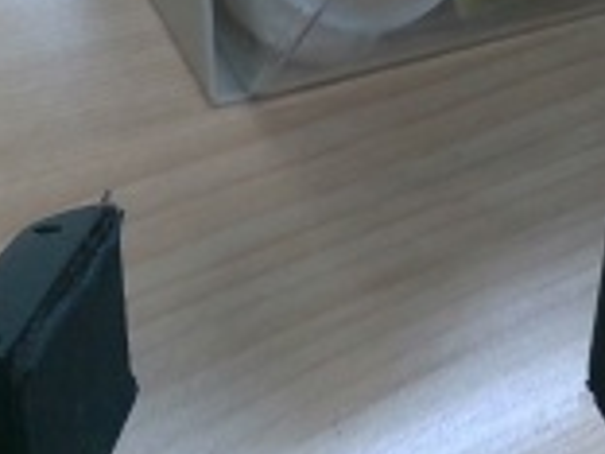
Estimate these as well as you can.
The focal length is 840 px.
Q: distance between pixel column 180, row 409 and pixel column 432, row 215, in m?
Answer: 0.079
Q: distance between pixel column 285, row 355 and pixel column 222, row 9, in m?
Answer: 0.087
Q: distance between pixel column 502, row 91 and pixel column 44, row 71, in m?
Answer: 0.124
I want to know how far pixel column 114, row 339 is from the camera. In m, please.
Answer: 0.092
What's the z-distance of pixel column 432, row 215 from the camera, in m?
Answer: 0.207
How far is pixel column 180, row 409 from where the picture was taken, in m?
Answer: 0.169
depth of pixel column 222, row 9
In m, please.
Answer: 0.210
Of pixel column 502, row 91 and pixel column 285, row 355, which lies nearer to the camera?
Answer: pixel column 285, row 355
